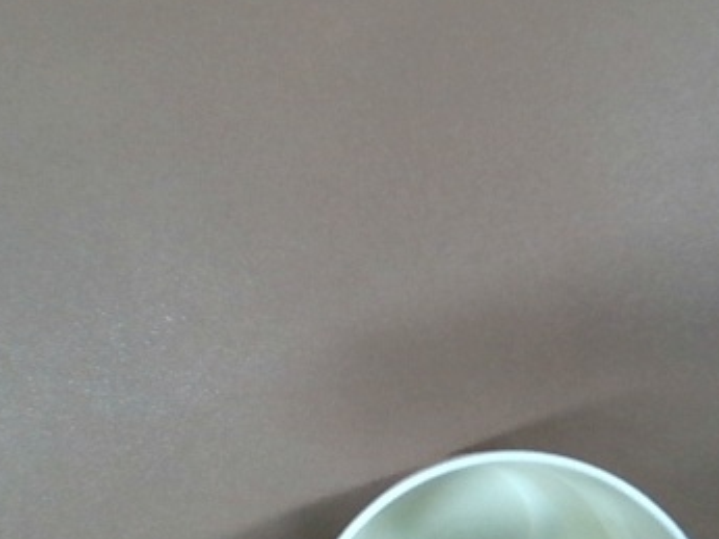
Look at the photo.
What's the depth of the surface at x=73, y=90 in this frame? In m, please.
Its depth is about 0.236 metres.
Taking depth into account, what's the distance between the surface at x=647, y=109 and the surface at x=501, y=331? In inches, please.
Straight line: 3.0 inches.
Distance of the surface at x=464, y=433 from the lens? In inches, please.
8.7 inches, roughly.
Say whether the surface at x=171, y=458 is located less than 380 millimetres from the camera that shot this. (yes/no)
Yes.
